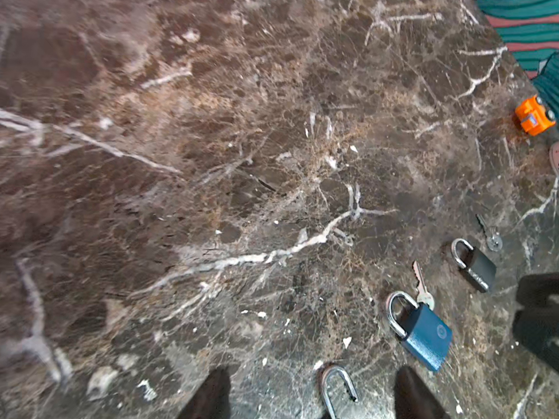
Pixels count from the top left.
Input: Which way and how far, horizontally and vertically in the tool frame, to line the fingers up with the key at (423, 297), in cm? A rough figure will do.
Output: 11 cm to the right; 12 cm down
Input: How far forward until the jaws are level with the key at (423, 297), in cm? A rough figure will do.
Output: ~16 cm
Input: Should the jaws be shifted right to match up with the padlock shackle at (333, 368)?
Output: Yes
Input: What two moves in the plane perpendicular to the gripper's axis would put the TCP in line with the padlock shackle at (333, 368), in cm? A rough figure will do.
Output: 2 cm to the right; 12 cm down
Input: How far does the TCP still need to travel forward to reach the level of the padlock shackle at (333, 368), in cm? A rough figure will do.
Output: ~10 cm
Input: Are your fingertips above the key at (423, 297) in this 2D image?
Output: No
